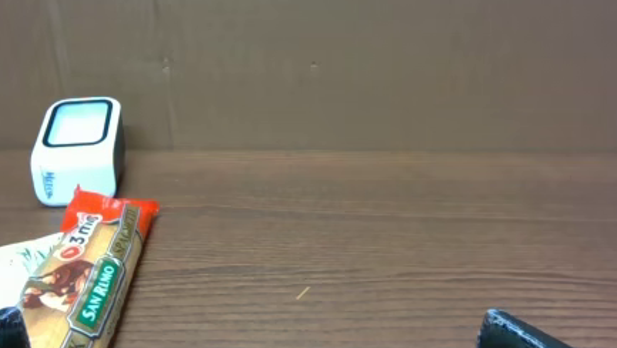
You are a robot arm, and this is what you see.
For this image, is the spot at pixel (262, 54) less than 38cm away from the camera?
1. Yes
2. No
2.
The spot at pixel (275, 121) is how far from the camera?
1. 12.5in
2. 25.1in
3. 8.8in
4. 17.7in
2.
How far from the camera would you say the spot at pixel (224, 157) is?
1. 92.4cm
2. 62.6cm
2.
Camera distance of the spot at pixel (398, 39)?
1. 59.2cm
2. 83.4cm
1.
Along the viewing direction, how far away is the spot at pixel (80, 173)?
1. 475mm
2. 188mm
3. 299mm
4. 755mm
1.
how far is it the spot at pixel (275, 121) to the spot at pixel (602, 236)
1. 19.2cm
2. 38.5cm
2.
